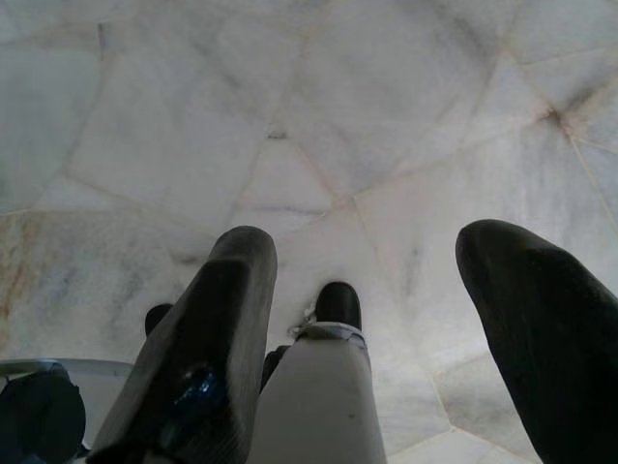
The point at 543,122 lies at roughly 0.641 m from the camera.
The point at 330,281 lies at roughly 0.643 m from the camera.
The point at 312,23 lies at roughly 0.666 m from the camera.
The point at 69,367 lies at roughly 0.364 m from the camera.
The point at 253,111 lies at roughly 0.665 m from the camera.
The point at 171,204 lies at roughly 0.665 m from the camera.
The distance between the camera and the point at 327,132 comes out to 0.655 m.
